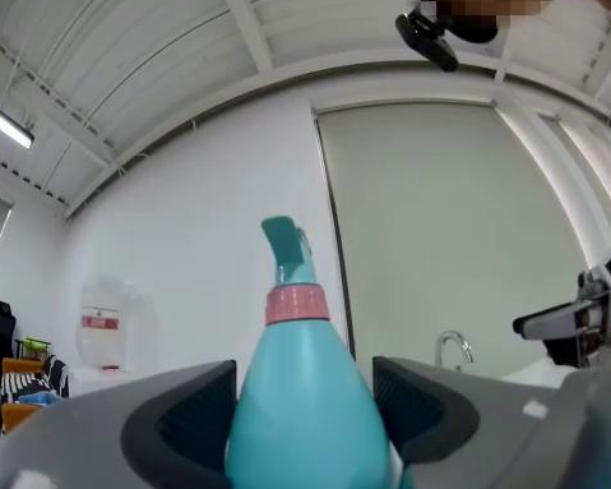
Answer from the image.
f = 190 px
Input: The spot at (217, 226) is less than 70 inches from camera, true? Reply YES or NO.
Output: YES.
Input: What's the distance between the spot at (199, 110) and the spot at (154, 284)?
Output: 53 inches.
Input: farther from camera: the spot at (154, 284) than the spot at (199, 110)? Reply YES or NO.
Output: NO.
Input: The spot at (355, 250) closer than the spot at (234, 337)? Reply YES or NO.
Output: NO.
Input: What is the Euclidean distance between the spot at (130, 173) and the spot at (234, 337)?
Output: 84 inches.
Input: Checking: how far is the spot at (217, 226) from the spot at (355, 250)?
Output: 25 inches.
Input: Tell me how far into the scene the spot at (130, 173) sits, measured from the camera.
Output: 61 inches.
